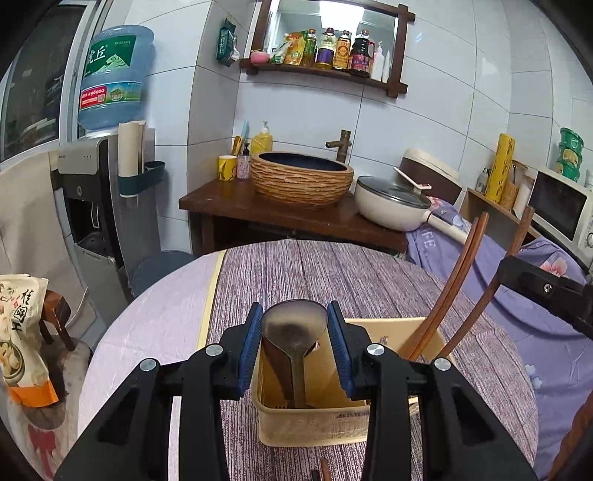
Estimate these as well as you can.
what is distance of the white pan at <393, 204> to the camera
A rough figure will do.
25 inches

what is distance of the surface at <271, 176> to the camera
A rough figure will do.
27 inches

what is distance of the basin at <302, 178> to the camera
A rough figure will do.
26 inches

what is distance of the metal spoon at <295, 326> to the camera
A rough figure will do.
4 inches

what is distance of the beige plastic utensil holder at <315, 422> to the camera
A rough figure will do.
4 inches

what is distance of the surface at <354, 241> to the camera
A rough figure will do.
28 inches

